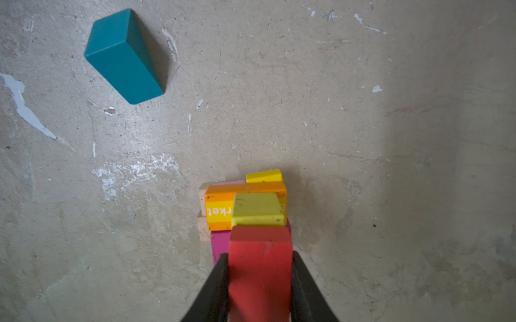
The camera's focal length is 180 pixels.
Prompt: After a horizontal flip of the picture, which one should I tell a viewer is the leftmost, the red block at x=259, y=264 or the teal wedge?
Response: the red block

Prompt: If a sheet were pulled sideways across the picture so it covered the red block at x=259, y=264 before the teal wedge, which side would it come from, left or right?
Response: right

